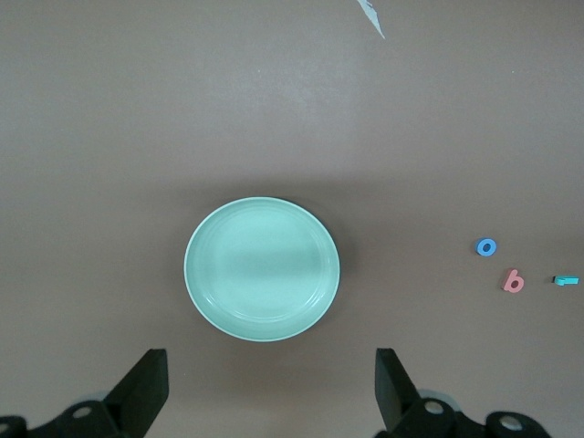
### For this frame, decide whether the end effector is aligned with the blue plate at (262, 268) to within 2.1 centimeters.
no

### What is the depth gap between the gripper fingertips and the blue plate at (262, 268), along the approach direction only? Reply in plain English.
In the gripper's forward direction, the gap from the tips to the blue plate at (262, 268) measures 30.9 centimeters.

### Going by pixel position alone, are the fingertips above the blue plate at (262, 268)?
No.

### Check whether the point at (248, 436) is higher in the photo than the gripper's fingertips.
No.

